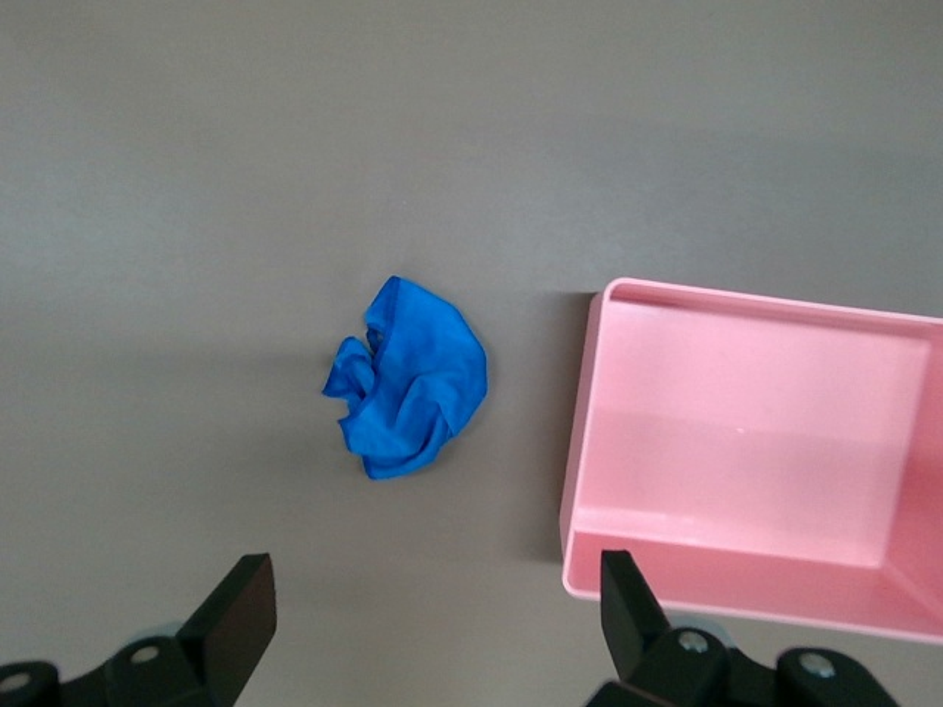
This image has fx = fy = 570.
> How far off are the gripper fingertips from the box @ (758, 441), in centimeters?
The fingertips are 44.1 cm from the box @ (758, 441).
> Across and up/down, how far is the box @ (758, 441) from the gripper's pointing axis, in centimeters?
Aligning the claw with the box @ (758, 441) in the gripper's own frame takes 27.1 cm to the right and 5.8 cm down.
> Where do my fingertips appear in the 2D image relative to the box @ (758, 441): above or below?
In the 2D image, the fingertips are below the box @ (758, 441).
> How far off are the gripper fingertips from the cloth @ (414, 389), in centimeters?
The fingertips are 33.4 cm from the cloth @ (414, 389).
